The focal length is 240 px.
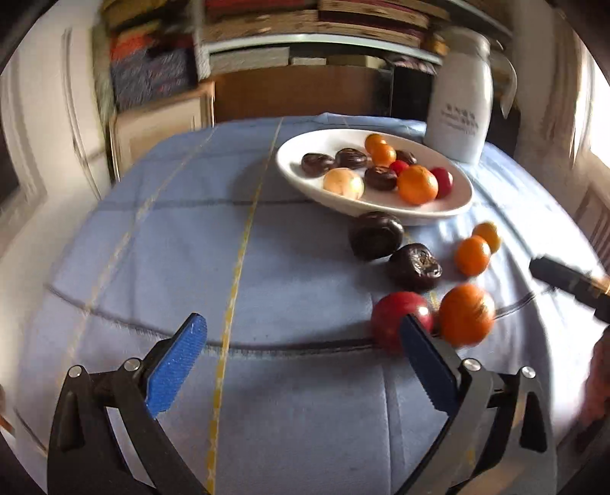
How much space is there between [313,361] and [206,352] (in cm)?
7.3

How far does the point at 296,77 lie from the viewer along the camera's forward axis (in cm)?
89.7

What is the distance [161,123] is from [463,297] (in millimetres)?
1309

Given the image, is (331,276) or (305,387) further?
(331,276)

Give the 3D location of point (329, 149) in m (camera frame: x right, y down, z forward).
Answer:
(0.044, -0.159, 0.344)

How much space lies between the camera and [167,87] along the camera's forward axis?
88.9cm

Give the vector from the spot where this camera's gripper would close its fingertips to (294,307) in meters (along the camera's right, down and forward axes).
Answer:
(-0.005, 0.006, 0.036)

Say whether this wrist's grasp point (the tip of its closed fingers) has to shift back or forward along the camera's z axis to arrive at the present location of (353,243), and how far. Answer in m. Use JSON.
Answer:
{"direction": "forward", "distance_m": 0.053}

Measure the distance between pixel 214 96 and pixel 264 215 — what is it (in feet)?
3.444

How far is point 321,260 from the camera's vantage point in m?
0.197

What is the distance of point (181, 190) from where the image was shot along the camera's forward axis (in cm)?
28.7

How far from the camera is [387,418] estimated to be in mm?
107

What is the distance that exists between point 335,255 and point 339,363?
9.4cm

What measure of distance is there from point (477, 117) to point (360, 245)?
1.332 ft

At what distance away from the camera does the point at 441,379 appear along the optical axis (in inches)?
2.52

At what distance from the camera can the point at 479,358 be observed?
0.409ft

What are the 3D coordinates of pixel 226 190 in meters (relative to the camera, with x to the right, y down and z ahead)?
(-0.095, -0.076, 0.281)

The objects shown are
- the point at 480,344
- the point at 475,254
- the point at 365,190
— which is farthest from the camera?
the point at 365,190

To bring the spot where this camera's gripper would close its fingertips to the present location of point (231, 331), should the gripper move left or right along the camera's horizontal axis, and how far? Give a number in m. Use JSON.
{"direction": "left", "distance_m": 0.048}

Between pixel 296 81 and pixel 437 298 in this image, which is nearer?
pixel 437 298

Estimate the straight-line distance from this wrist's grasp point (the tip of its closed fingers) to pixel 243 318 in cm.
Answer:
5.3

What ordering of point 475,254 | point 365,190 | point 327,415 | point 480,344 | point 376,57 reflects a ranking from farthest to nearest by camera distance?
1. point 376,57
2. point 365,190
3. point 475,254
4. point 480,344
5. point 327,415

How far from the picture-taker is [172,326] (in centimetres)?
15.2

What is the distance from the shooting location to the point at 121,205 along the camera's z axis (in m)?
0.271

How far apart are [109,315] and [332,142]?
378mm

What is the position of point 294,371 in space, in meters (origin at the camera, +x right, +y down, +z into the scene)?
(-0.005, 0.076, 0.133)

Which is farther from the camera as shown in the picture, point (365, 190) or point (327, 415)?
point (365, 190)
